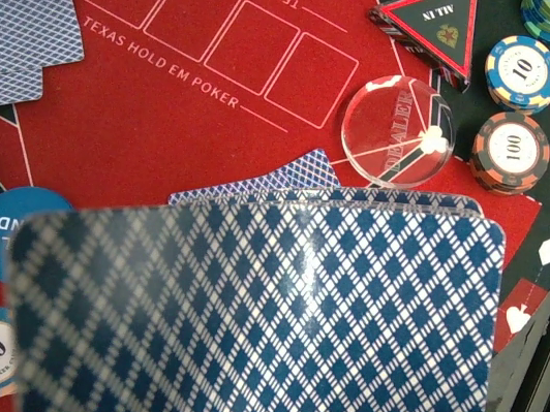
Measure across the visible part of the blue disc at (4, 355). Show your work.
Real span ≈ 3.7 cm
Edge pixels: (4, 309), (4, 393)
Apparent span = 393 - 309 = 84 px
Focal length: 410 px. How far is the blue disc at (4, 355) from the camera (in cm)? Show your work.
Depth = focal length · real span / apparent span = 410 · 3.7 / 84 = 18.1 cm
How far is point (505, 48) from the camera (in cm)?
21.9
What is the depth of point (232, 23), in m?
0.221
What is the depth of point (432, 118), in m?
0.220
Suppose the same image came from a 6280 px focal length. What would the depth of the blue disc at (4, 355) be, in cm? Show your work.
Depth = focal length · real span / apparent span = 6280 · 3.7 / 84 = 276.6 cm
